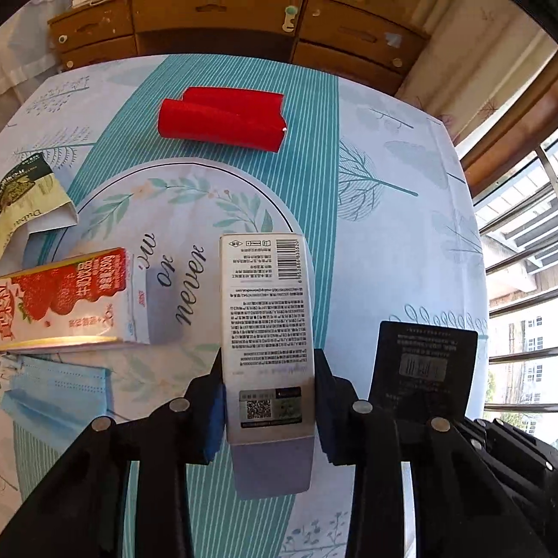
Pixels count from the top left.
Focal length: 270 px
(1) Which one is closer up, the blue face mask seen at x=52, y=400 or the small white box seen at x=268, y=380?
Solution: The small white box
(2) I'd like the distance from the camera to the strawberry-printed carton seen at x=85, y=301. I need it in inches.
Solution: ~4.5 inches
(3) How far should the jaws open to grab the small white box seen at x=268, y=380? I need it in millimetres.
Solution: ~34 millimetres
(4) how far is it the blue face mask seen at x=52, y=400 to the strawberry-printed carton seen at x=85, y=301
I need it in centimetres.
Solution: ~9.4 centimetres
